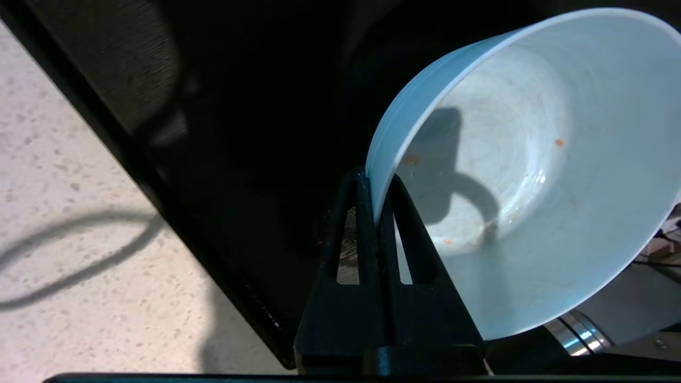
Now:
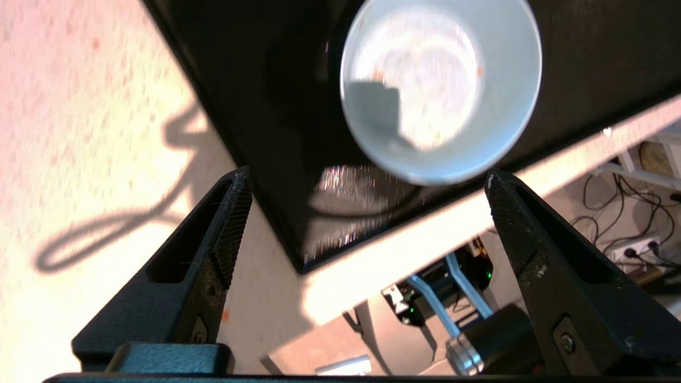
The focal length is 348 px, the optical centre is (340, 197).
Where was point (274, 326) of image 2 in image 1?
out of view
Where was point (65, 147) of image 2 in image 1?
out of view
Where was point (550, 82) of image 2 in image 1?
hidden
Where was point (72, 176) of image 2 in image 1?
out of view
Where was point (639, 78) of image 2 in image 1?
out of view
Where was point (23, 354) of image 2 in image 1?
out of view
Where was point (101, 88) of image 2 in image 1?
out of view
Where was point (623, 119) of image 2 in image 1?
out of view
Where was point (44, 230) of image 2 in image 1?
out of view
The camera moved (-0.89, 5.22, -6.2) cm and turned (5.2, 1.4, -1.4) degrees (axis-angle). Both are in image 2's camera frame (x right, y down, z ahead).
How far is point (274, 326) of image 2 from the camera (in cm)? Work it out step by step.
Match in image 1: out of view, so can't triangulate
Estimated depth ≈ 26.2 cm
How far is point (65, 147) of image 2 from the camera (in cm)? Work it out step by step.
Match in image 1: out of view, so can't triangulate
Estimated depth ≈ 20.3 cm
